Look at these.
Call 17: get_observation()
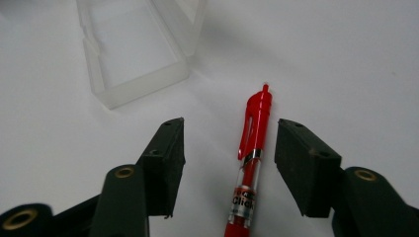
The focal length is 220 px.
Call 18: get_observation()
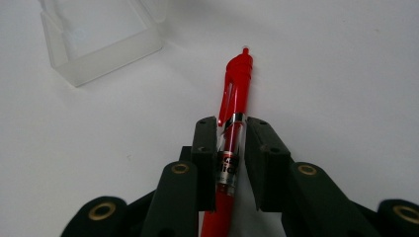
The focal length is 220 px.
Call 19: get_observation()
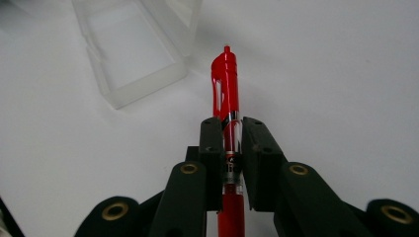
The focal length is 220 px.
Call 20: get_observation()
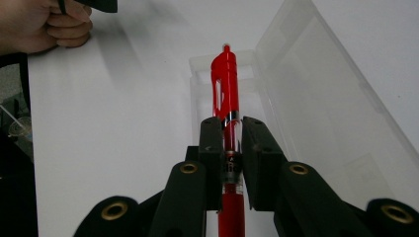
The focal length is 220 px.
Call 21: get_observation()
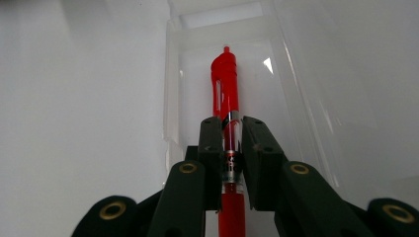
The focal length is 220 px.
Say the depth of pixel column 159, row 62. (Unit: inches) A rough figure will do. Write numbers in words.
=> Six inches
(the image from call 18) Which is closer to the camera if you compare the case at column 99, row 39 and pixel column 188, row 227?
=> Pixel column 188, row 227
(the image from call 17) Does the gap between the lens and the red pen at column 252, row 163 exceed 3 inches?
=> Yes
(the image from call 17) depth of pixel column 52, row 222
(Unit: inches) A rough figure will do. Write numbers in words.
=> Two inches
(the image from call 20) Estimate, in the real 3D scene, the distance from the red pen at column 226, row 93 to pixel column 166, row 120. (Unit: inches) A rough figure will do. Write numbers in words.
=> Five inches
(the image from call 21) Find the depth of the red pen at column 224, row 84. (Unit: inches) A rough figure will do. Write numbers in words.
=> Four inches
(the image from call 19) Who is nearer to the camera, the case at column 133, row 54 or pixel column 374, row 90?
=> Pixel column 374, row 90
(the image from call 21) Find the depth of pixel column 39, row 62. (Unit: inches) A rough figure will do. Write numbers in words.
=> Seven inches
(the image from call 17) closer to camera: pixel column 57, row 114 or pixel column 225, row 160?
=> Pixel column 225, row 160
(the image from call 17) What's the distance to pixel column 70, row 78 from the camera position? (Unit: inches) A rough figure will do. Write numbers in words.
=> Eight inches
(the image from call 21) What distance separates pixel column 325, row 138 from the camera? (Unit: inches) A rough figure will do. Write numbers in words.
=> Five inches
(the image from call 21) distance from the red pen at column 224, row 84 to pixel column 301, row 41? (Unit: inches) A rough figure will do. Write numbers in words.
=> Three inches
